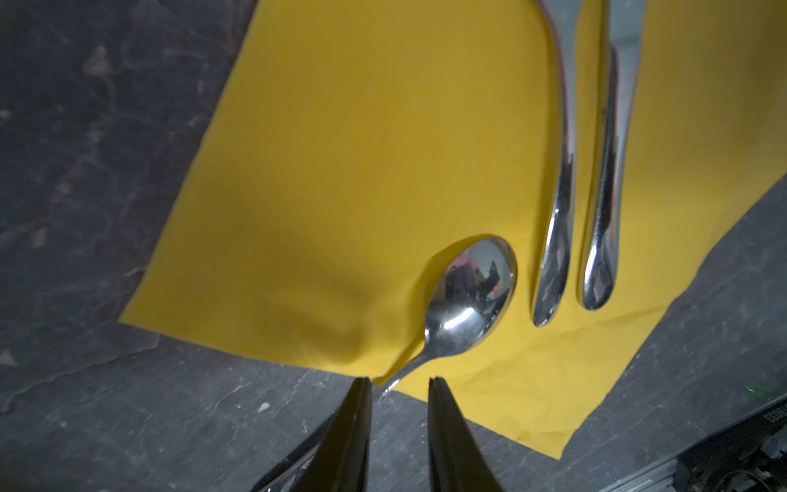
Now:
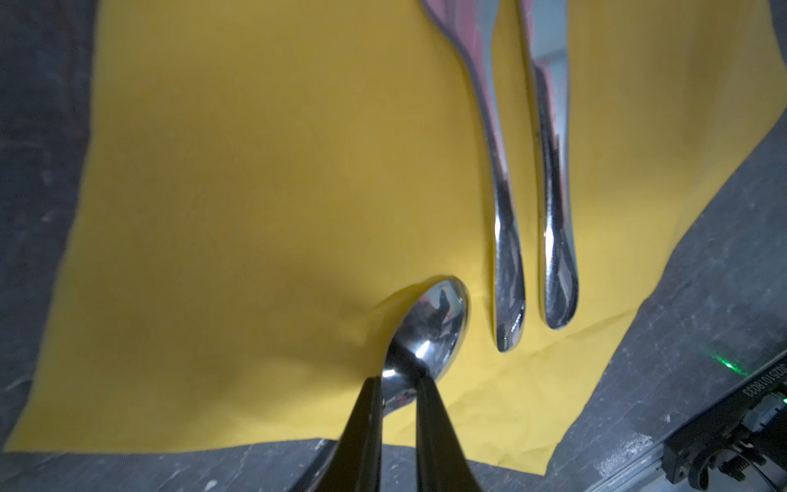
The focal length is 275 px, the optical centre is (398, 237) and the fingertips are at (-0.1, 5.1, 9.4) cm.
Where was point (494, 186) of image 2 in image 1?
[558, 164]
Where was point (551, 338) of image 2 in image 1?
[582, 321]
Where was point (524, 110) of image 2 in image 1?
[593, 87]
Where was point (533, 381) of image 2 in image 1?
[560, 361]
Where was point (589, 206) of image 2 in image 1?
[640, 188]
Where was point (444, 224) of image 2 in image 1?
[505, 186]
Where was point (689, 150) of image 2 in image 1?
[739, 152]
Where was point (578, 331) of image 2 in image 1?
[608, 318]
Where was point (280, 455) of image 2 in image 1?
[328, 389]
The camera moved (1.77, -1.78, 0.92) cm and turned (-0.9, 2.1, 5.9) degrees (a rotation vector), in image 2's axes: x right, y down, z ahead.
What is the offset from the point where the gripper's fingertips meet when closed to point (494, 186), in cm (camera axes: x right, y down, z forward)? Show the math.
In image 1: (558, 164)
Lens distortion: small
Corrected for the turn = (558, 164) rotated by (0.9, -2.1, -5.9) degrees = (537, 146)
Shift in x = 537 − 494 = 43 px
Pixels from centre = 537 − 398 = 139 px
Depth = (focal length × move right − pixels from centre × move ahead) / shift = (275 × 1.77 − 139 × 0.92) / 43 = (486.75 − 127.88) / 43 = 358.87 / 43 = 8.3 cm
Right of the camera = (x − centre x) × depth / focal length = (494 − 398) × 8.3 / 275 = 2.9 cm
Down from the camera = (y − centre y) × depth / focal length = (186 − 237) × 8.3 / 275 = -1.5 cm
Offset = (right, down, depth) − fingertips = (2.9, -1.5, 8.3) − (-0.1, 5.1, 9.4) = (3.0, -6.6, -1.1) cm
Would the fingertips close on that exact spot? no
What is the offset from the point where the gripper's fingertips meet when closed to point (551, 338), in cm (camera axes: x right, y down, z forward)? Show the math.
In image 1: (582, 321)
Lens distortion: small
Corrected for the turn = (582, 321) rotated by (0.9, -2.1, -5.9) degrees = (574, 296)
Shift in y = 296 − 338 = -42 px
Pixels from centre = 296 − 237 = 59 px
Depth = (focal length × move down − pixels from centre × move ahead) / shift = (275 × (-1.78) − 59 × 0.92) / (-42) = (-489.5 − 54.28) / (-42) = -543.78 / (-42) = 12.9 cm
Right of the camera ≈ 7.1 cm
Down from the camera ≈ 4.5 cm
Offset = (right, down, depth) − fingertips = (7.1, 4.5, 12.9) − (-0.1, 5.1, 9.4) = (7.2, -0.6, 3.5) cm
Would the fingertips close on that exact spot? no
